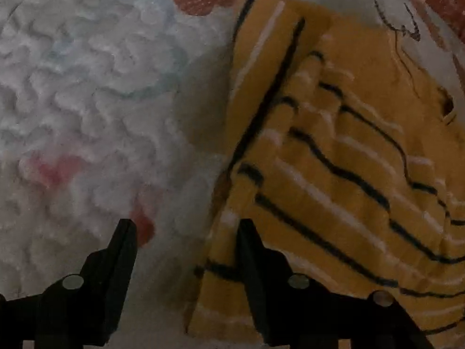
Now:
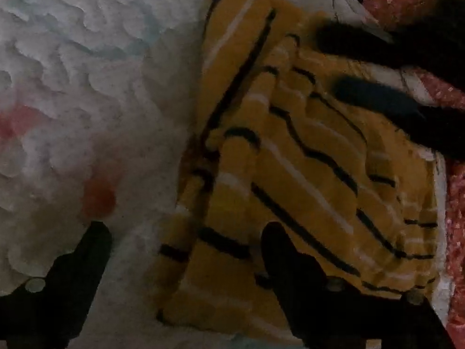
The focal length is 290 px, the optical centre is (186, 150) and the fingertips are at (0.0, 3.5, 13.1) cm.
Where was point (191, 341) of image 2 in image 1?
[219, 348]
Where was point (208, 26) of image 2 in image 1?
[234, 50]
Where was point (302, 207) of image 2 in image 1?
[328, 225]
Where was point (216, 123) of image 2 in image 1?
[241, 155]
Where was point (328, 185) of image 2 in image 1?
[356, 203]
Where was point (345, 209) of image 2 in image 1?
[375, 226]
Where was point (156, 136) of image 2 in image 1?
[189, 169]
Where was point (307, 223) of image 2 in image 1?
[335, 241]
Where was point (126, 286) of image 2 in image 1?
[165, 303]
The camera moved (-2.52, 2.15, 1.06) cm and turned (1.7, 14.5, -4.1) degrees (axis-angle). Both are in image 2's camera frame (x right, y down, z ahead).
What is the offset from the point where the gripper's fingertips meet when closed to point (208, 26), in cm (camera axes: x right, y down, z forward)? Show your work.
In image 1: (234, 50)
Lens distortion: small
Corrected for the turn = (234, 50) rotated by (-1.7, -14.5, 4.1) degrees = (167, 62)
Shift in x = 167 − 208 = -41 px
Pixels from centre = 167 − 186 = -19 px
Depth = (focal length × move right − pixels from centre × move ahead) / shift = (290 × (-2.52) − (-19) × 1.06) / (-41) = (-730.8 − (-20.14)) / (-41) = -710.66 / (-41) = 17.3 cm
Right of the camera ≈ 1.4 cm
Down from the camera ≈ -8.0 cm
From the fingertips = (right, down, depth) − fingertips = (1.4, -8.0, 17.3) − (0.0, 3.5, 13.1) = (1.4, -11.5, 4.2) cm
Between the fingers? no
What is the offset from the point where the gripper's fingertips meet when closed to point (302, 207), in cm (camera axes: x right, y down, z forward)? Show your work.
In image 1: (328, 225)
Lens distortion: too large to triangulate
Depth by eye ≈ 14.3 cm
Right of the camera ≈ 6.1 cm
Down from the camera ≈ 3.0 cm
From the fingertips = (right, down, depth) − fingertips = (6.1, 3.0, 14.3) − (0.0, 3.5, 13.1) = (6.1, -0.5, 1.2) cm
Between the fingers? no
